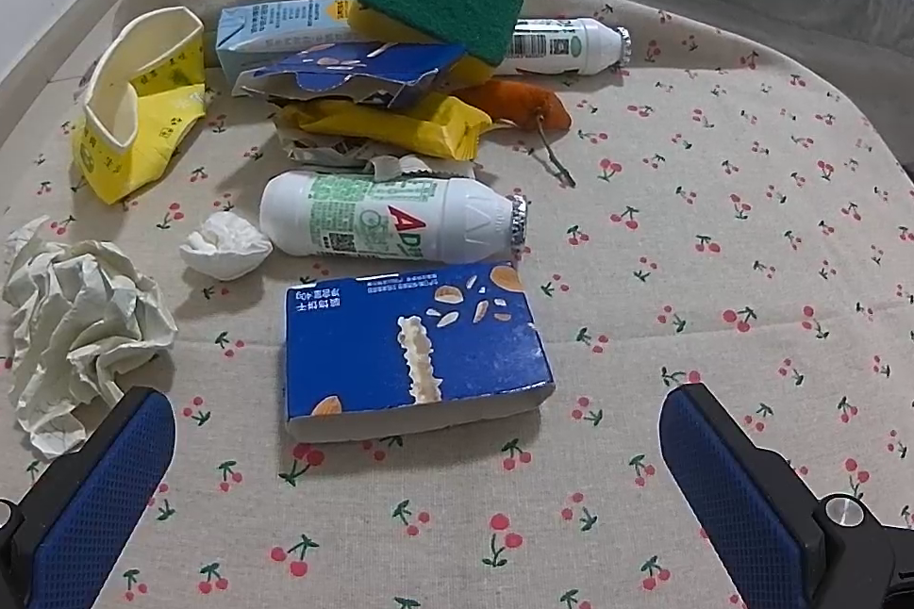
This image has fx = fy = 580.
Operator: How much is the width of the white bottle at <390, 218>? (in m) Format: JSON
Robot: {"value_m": 0.033}
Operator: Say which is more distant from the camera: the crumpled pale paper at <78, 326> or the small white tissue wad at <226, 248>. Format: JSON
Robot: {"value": "small white tissue wad"}
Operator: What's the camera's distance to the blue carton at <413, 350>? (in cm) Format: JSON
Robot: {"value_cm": 19.8}
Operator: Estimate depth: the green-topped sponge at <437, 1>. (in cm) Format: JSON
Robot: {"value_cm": 29.3}
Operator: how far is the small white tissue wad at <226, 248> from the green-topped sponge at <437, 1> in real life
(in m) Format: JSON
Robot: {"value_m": 0.167}
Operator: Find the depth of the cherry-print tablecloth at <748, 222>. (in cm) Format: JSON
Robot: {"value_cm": 26.8}
